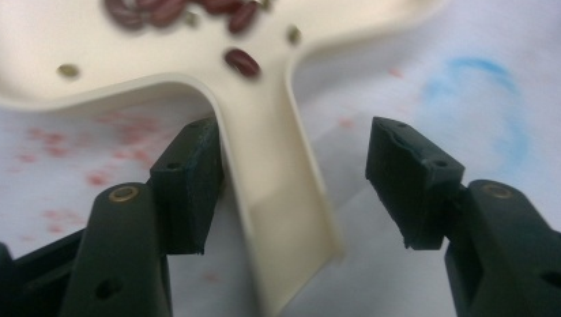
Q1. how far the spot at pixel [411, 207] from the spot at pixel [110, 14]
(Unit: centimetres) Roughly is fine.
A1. 12

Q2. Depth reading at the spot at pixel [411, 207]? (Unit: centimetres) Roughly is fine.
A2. 7

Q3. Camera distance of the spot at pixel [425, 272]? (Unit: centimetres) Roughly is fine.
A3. 11

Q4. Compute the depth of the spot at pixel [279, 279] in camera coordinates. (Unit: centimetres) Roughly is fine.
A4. 10

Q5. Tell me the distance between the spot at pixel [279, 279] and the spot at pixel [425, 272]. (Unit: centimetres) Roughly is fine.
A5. 6

